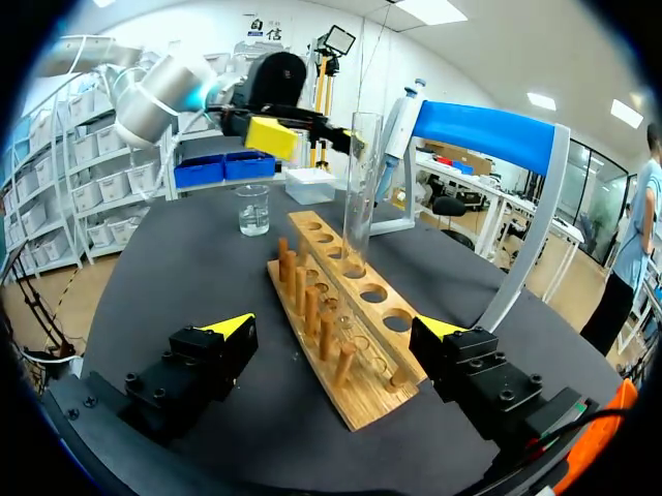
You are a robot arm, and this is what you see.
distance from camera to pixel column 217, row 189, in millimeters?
roughly 1800 millimetres
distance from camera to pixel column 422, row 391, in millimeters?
roughly 159 millimetres
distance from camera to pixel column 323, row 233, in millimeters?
roughly 238 millimetres
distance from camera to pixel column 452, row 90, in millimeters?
roughly 2782 millimetres
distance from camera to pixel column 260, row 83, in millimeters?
roughly 180 millimetres
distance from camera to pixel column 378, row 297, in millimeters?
roughly 277 millimetres
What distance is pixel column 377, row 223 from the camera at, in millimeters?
roughly 446 millimetres
